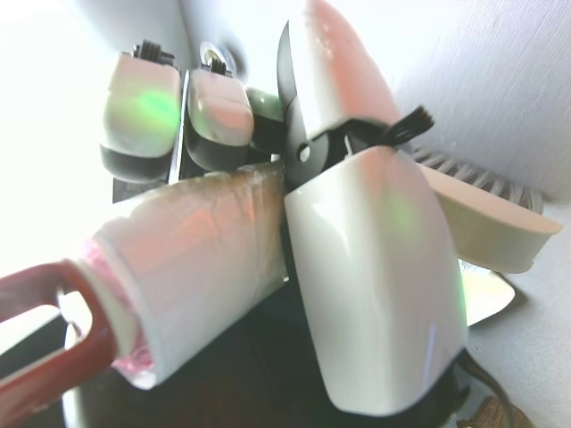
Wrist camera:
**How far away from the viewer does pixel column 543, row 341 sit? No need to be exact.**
about 222mm

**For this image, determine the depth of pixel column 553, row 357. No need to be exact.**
about 223mm

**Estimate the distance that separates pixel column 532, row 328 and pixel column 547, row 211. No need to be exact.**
about 117mm

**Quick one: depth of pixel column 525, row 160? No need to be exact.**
about 157mm

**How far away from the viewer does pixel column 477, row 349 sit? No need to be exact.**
about 282mm

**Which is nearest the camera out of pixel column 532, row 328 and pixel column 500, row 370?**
pixel column 532, row 328

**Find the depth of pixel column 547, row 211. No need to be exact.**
about 163mm

